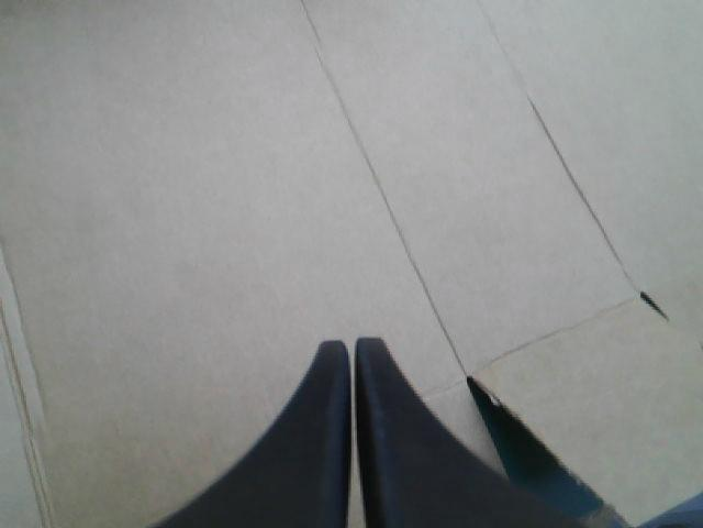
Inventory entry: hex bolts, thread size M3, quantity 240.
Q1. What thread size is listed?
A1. The listed thread size is M3.

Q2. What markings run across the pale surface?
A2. Thin, straight dark lines

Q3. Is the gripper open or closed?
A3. The gripper is closed, or very nearly so.

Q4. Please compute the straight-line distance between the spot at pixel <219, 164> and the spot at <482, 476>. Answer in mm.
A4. 197 mm

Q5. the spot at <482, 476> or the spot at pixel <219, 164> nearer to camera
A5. the spot at <482, 476>

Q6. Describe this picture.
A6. A dark gripper points at a large, pale, cardboard-like surface with a raised flap at the lower right.

